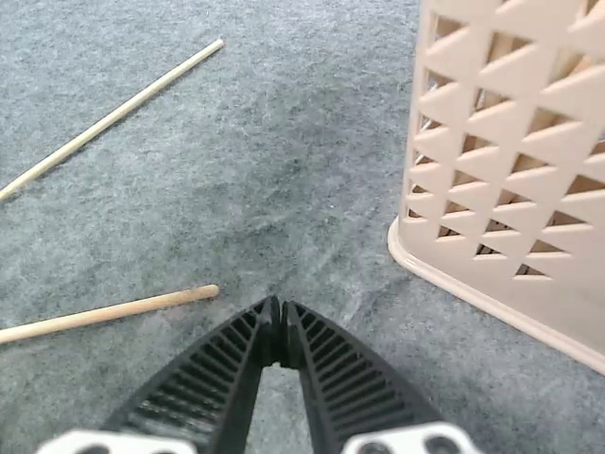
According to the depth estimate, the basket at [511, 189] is 13.1 centimetres from the camera.
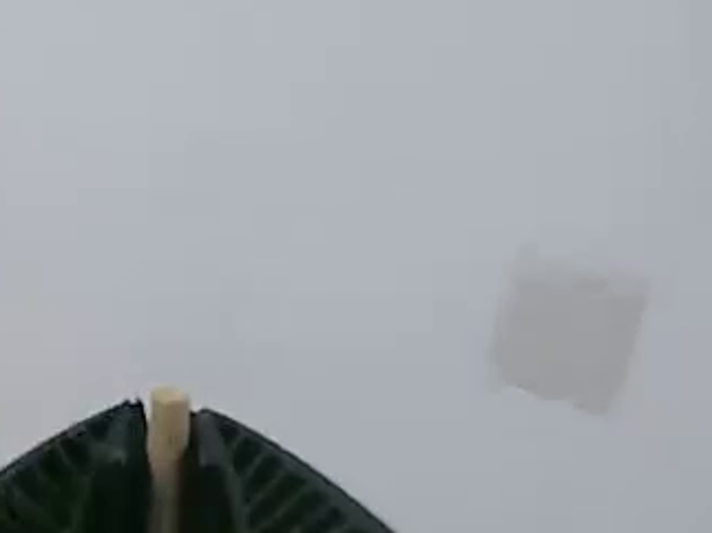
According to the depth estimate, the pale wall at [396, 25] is 45.2 centimetres from the camera.
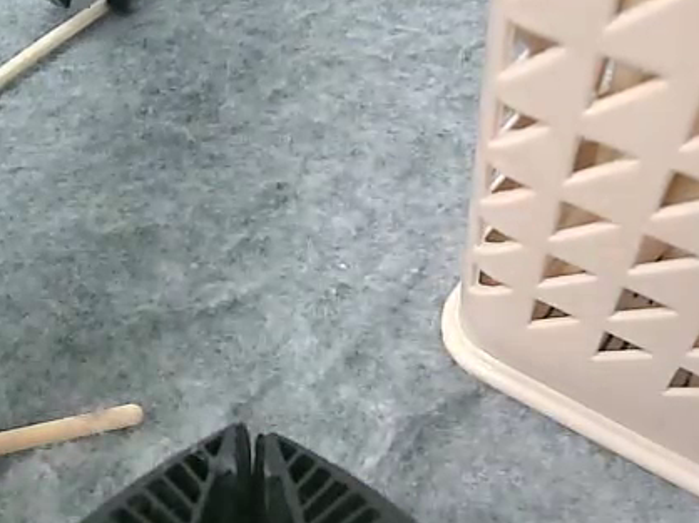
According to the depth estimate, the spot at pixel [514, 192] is 15.1 centimetres from the camera.
